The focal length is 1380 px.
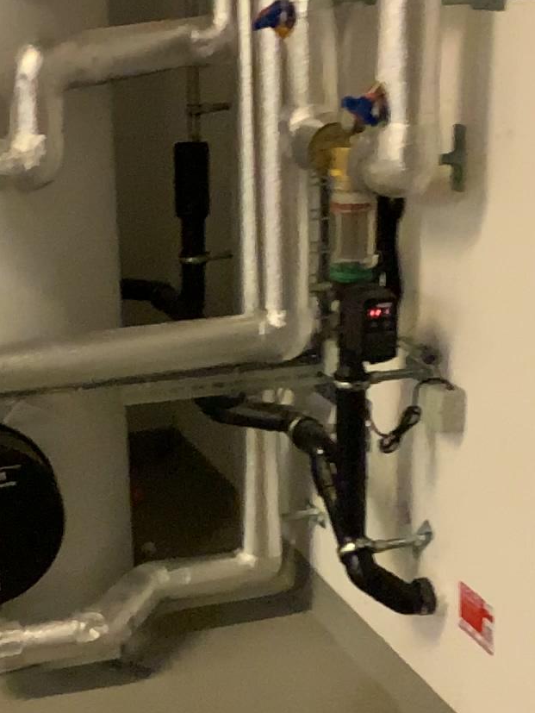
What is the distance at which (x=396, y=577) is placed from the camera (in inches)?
116

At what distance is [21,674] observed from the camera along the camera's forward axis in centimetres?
309

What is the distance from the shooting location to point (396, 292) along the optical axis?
2.58 meters

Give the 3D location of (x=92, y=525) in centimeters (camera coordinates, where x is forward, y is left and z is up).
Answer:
(324, 41, -40)

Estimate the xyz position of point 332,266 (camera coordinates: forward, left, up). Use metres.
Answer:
(2.63, -0.12, 0.17)

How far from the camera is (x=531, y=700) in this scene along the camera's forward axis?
8.29 feet

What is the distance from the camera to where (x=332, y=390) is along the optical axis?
306cm

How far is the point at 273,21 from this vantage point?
2.78 m

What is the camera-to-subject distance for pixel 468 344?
257cm

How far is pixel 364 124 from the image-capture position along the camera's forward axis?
2.35 meters

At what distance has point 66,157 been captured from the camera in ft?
9.76

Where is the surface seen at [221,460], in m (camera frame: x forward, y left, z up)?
(4.12, 0.14, -0.31)
